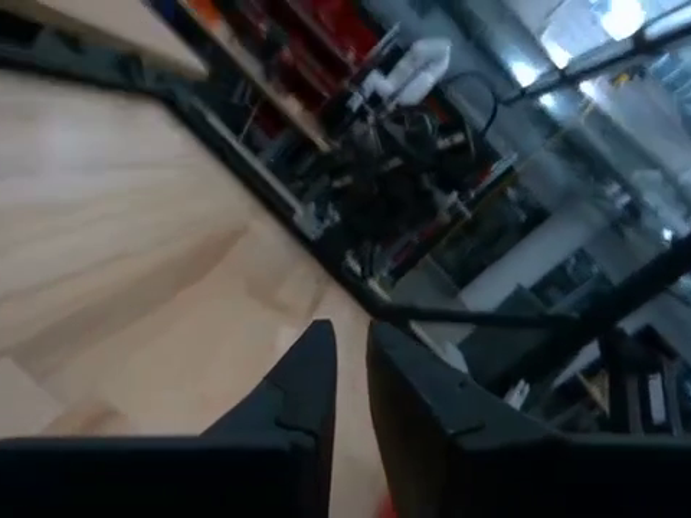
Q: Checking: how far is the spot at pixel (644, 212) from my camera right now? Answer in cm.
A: 442.4 centimeters
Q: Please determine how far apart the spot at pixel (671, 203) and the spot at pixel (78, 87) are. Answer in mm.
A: 5018 millimeters
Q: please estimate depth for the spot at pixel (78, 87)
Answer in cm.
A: 52.5 centimeters
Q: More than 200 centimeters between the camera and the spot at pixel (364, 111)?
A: yep
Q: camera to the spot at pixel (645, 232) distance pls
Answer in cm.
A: 446.2 centimeters
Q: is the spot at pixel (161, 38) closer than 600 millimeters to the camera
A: nope
